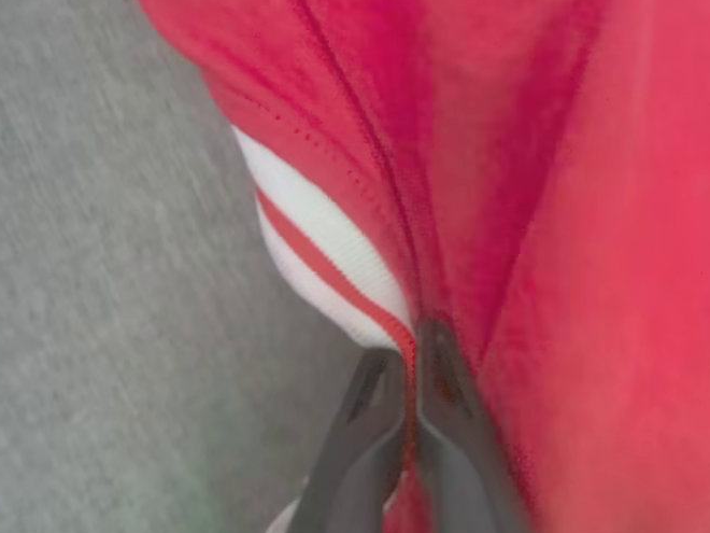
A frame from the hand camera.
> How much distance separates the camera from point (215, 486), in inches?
approximately 4.6 in
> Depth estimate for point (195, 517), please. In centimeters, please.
approximately 11.6 cm
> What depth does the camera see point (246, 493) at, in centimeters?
approximately 11.7 cm
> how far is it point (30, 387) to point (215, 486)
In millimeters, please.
approximately 42 mm
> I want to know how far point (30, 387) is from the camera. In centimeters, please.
approximately 11.1 cm
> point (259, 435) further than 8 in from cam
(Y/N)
N
